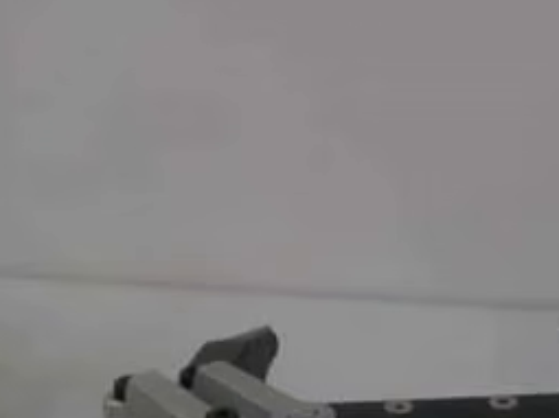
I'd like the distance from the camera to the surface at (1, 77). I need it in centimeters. 64.6
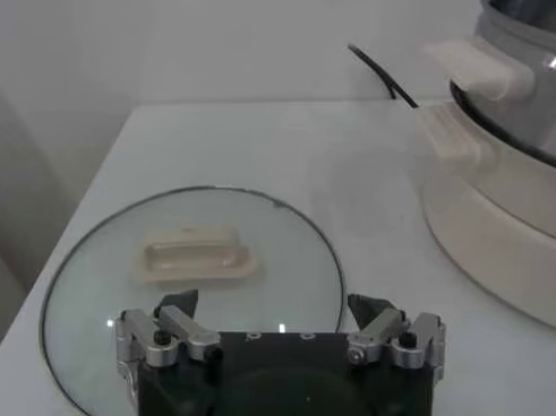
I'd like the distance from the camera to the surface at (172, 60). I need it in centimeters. 58.8
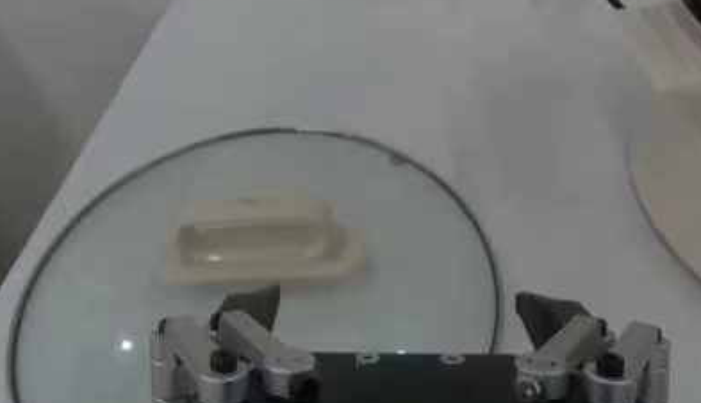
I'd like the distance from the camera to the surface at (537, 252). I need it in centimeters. 38.1
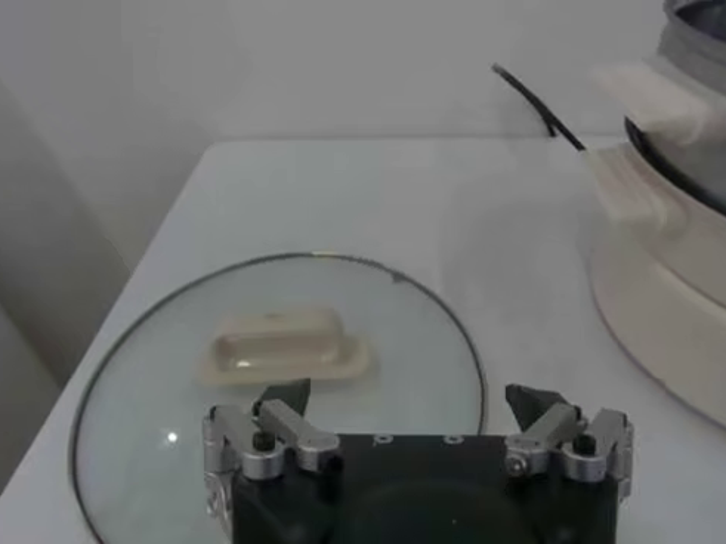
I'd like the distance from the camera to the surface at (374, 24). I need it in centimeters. 54.9
